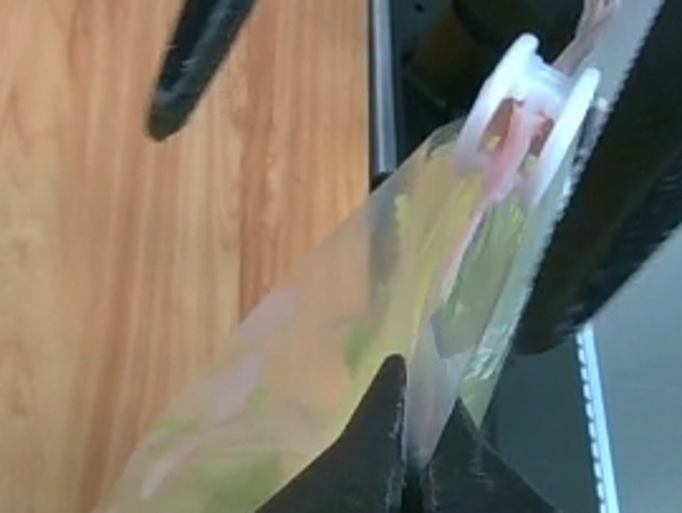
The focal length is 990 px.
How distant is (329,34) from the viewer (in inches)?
23.20

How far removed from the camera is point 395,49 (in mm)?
594

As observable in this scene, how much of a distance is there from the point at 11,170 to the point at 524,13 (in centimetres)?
25.7

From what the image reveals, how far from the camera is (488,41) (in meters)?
0.531

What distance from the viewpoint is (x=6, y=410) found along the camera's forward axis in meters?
0.415

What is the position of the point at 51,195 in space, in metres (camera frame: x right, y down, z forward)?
(-0.133, -0.028, 0.468)

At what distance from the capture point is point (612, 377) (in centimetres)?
54.2

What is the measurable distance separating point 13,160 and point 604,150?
39.1 centimetres

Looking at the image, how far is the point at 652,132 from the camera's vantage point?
0.377 feet

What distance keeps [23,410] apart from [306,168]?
19.7 cm

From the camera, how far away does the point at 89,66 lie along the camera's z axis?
0.511 meters

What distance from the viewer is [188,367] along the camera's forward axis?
45.3 cm

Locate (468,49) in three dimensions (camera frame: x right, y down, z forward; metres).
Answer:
(0.071, -0.114, 0.542)

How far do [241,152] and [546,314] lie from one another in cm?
41.5

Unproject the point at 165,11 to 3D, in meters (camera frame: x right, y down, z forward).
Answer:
(-0.095, -0.134, 0.547)

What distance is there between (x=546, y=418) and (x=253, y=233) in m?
0.180

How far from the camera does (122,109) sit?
1.661ft

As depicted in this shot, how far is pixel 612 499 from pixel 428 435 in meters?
0.426
